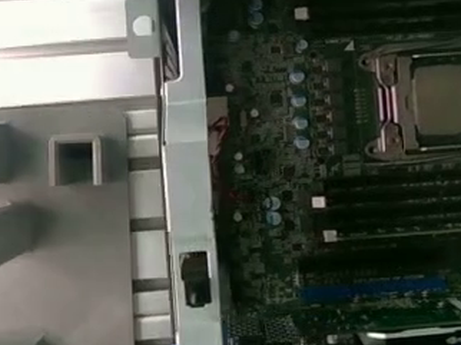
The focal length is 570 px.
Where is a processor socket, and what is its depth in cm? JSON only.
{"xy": [443, 89], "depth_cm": 35.5}
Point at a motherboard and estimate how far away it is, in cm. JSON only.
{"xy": [435, 132], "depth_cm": 35.3}
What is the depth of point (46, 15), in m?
0.376
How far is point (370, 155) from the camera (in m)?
0.358
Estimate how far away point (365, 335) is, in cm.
29.0
